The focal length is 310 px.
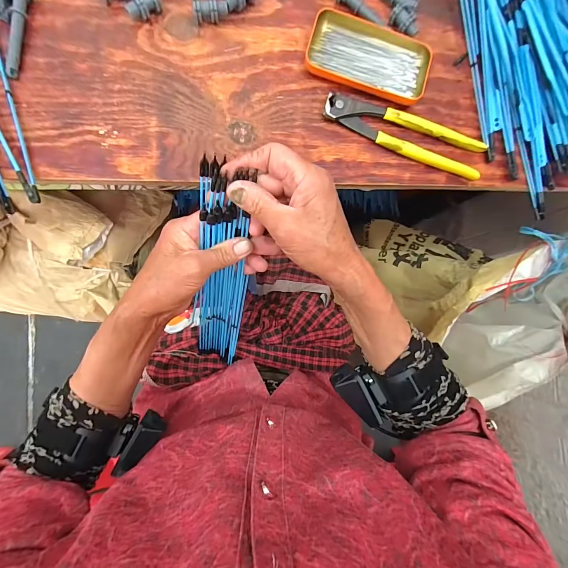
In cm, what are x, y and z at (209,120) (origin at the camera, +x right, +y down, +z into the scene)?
(-8.6, -18.8, 36.1)

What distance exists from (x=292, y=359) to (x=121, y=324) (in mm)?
292

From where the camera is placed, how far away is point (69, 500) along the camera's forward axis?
26.2 centimetres

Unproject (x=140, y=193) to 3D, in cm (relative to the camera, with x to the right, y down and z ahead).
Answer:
(-31.0, -19.5, 67.8)

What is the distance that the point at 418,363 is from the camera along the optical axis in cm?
29.3

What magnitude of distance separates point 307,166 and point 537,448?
1.04 m

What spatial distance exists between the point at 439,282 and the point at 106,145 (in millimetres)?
590

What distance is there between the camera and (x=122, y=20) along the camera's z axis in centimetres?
36.2

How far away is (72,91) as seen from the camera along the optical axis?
0.35m

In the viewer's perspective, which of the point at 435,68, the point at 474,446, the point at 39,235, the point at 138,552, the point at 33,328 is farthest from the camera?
the point at 33,328

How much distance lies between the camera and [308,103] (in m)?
0.38

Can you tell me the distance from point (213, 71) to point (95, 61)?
0.13 metres

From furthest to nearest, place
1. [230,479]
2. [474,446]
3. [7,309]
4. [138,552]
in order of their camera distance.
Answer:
[7,309]
[474,446]
[230,479]
[138,552]

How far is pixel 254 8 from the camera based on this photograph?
375mm

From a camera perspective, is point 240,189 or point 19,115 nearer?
point 240,189

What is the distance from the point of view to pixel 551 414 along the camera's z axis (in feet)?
2.63

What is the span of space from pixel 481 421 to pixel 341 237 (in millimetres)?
224

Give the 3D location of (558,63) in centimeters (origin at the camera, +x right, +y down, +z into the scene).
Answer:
(32.8, -26.4, 37.5)

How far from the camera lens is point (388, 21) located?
1.283ft

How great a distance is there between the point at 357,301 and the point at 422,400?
118 mm

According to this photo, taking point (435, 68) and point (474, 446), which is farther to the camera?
point (435, 68)

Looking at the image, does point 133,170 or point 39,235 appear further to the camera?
point 39,235

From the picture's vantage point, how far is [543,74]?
38.3 centimetres
